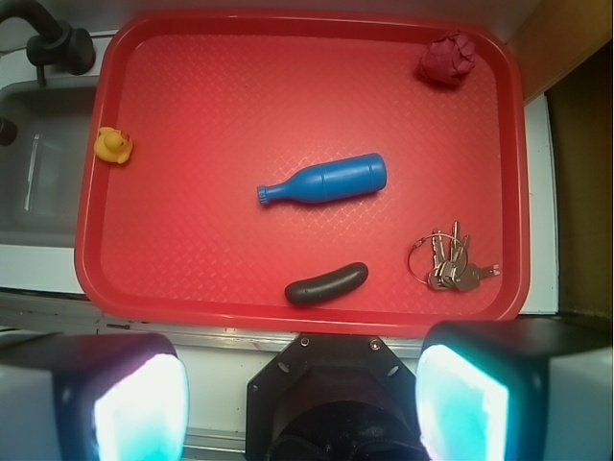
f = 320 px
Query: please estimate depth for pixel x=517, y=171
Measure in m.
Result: 0.281 metres
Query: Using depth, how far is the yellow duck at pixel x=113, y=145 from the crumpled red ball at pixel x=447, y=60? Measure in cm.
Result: 31.7 centimetres
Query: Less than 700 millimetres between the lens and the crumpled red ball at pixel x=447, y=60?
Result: Yes
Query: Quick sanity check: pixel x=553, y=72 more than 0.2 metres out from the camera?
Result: Yes
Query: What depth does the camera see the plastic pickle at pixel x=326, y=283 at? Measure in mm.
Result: 269 millimetres
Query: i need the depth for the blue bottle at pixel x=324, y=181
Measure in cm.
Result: 27.4 centimetres
